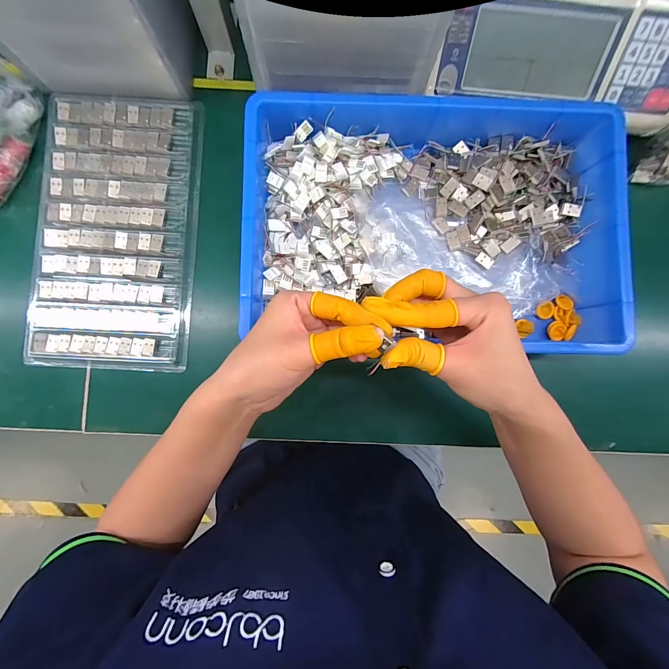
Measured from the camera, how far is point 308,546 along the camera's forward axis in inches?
8.68

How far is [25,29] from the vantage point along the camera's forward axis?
1.007 feet

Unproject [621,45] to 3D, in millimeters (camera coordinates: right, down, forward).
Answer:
(278, -280, 305)

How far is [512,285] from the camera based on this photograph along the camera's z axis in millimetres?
339

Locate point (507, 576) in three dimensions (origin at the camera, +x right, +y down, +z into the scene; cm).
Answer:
(13.7, 19.1, 24.8)

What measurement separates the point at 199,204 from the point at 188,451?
26.2cm

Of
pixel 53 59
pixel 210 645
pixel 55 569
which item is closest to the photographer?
pixel 210 645

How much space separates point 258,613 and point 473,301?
221 mm

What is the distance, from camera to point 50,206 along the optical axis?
33.6 centimetres

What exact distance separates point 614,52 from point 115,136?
0.516 m

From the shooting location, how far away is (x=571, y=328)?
339mm

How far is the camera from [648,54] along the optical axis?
30.8 centimetres

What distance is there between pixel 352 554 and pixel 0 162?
50.1 cm

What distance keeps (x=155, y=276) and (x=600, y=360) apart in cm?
50.5

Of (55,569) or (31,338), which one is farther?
(31,338)

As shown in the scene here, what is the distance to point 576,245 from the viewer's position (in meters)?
0.340

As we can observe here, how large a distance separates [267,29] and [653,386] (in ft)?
1.731

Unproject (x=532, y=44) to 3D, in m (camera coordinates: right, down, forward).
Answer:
(0.193, -0.283, 0.308)

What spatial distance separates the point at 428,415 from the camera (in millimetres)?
339

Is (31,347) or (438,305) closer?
(438,305)

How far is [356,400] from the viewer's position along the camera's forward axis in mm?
344

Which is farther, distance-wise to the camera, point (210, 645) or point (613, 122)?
point (613, 122)

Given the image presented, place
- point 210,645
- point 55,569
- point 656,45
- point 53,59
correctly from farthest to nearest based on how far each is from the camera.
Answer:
point 53,59
point 656,45
point 55,569
point 210,645
